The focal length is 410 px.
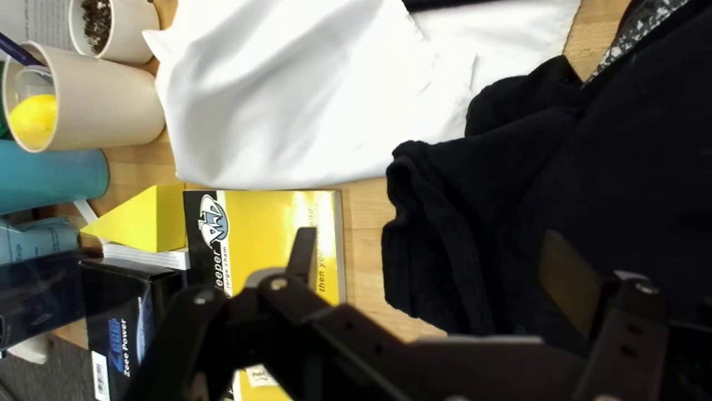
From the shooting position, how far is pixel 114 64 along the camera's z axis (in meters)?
0.41

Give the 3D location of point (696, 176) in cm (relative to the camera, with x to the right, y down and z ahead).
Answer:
(17.4, -1.3, 20.9)

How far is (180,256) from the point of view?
44.3cm

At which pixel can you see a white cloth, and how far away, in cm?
(306, 100), 32.8 cm

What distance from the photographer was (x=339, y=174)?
338mm

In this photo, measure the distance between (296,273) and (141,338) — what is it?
39.7cm

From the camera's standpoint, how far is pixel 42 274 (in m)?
0.49

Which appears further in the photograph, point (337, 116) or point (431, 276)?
point (337, 116)

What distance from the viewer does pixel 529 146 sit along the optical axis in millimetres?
237

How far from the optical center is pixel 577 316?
0.445ft

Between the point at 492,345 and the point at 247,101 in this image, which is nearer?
the point at 492,345

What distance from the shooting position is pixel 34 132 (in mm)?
372

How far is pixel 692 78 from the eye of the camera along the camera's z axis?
20.2cm

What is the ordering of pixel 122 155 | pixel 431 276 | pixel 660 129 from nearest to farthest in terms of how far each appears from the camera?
1. pixel 660 129
2. pixel 431 276
3. pixel 122 155

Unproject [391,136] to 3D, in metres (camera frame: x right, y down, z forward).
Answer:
(0.027, -0.051, 0.320)

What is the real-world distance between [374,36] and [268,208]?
182 mm

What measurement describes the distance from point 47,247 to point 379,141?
0.47 m

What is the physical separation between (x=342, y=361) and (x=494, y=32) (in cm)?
26.9
